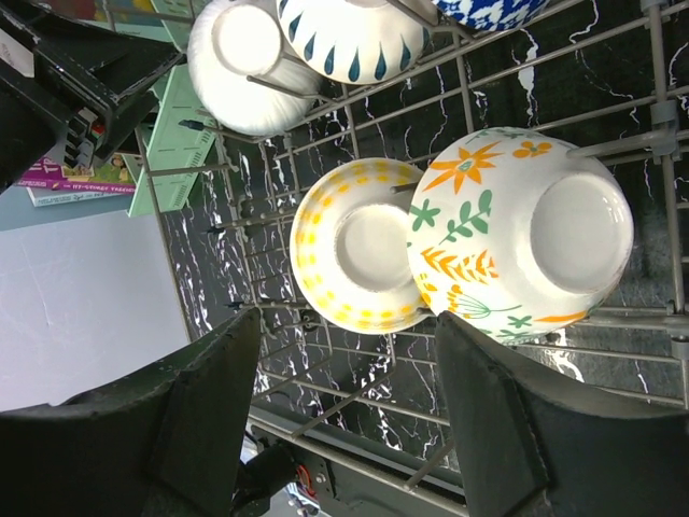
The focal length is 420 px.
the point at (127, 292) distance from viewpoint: 78.5 cm
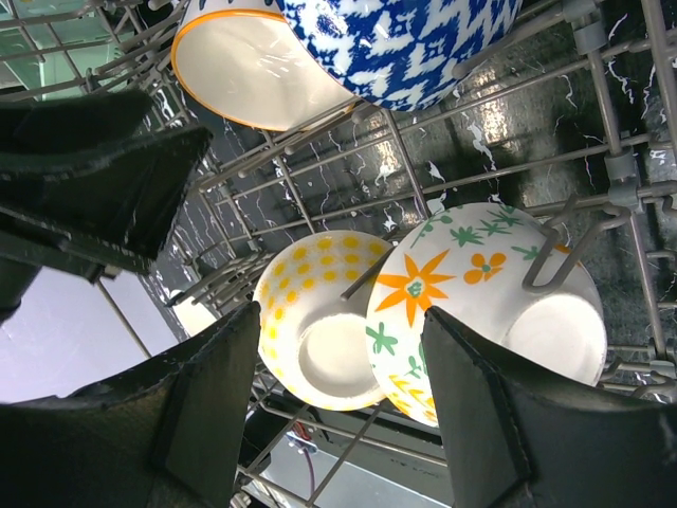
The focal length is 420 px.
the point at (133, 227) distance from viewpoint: 20.6 cm
